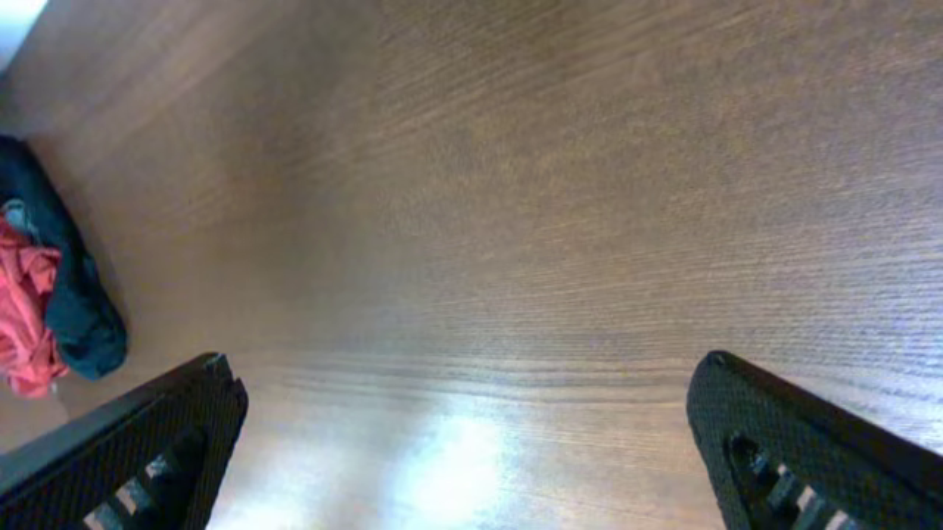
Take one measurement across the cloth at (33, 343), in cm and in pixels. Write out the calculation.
Physical span ≈ 18.0 cm
Endpoints: (33, 248), (33, 396)
Apparent span = 396 − 248 = 148 px
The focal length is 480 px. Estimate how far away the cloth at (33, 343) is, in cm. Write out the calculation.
Distance = focal length × physical span / apparent span = 480 × 18.0 / 148 = 58.4 cm
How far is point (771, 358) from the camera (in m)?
0.214
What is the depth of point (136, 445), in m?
0.062
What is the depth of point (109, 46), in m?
0.431
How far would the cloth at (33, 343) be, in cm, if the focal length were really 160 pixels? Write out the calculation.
Distance = focal length × physical span / apparent span = 160 × 18.0 / 148 = 19.5 cm
